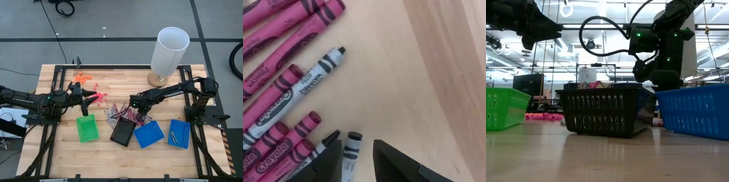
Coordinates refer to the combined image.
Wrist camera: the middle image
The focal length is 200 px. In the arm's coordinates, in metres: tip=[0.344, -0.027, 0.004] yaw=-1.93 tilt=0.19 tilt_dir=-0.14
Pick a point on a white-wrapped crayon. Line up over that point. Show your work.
White-wrapped crayon: pixel (346, 170)
Spot straight below the gripper: (360, 144)
Offset right in the image: about -0.008 m
Offset up in the image: about -0.017 m
Image right, in the arm's axes = (cos(yaw), sin(yaw)) = (cos(-1.93), sin(-1.93)) = (-0.352, -0.936)
Image up, in the arm's axes = (-sin(yaw), cos(yaw)) = (0.936, -0.352)
Move = offset right * image right + offset up * image up = -0.008 * (-0.352, -0.936) + (-0.017) * (0.936, -0.352) = (-0.013, 0.013) m
Goal = tip + move = (0.344, -0.027) + (-0.013, 0.013) = (0.331, -0.014) m
Length of the move = sqrt((-0.013)^2 + 0.013^2) = 0.018 m
Lined up already (within 0.02 m)? 0.018 < 0.02, so yes
